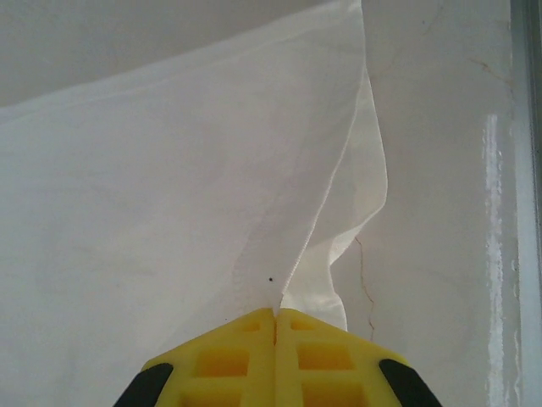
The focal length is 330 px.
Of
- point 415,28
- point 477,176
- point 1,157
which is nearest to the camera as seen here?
point 477,176

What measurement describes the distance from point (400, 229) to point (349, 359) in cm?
12.5

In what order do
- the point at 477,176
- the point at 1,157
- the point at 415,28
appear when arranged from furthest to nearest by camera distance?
the point at 1,157, the point at 415,28, the point at 477,176

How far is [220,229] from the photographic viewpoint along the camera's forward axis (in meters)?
0.202

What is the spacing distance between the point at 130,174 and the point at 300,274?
0.436 feet

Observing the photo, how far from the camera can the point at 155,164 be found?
222 millimetres

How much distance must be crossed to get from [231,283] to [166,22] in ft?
0.648

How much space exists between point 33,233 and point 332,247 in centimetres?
21.0

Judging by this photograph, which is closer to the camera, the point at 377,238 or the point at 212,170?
the point at 377,238

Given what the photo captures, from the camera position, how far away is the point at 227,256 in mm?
197

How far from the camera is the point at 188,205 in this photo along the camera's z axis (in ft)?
0.689

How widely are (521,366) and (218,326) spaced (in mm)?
152

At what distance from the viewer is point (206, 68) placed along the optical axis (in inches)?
9.06

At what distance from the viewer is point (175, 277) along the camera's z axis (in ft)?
0.662

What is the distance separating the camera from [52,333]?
21.4 centimetres

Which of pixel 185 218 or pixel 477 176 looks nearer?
pixel 477 176

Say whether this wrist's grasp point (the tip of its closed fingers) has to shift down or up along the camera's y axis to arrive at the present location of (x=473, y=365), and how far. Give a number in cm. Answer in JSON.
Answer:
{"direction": "down", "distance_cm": 4.4}

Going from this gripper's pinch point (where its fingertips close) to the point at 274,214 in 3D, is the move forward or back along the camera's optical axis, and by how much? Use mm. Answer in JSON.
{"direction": "forward", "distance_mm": 102}

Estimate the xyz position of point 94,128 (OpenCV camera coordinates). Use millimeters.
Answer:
(-130, -55, 242)

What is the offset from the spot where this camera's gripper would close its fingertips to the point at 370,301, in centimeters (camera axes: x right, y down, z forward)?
(5.1, 1.7, 8.2)

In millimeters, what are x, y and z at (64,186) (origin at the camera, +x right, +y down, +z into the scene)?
(-148, -12, 237)

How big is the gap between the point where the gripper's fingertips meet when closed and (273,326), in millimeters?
14

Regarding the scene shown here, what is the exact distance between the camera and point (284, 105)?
21.0 centimetres

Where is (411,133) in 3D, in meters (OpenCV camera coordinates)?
(0.079, -0.039, 0.189)

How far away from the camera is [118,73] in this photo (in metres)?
0.248

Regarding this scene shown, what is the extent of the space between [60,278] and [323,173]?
7.36 inches

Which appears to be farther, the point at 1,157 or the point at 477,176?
the point at 1,157
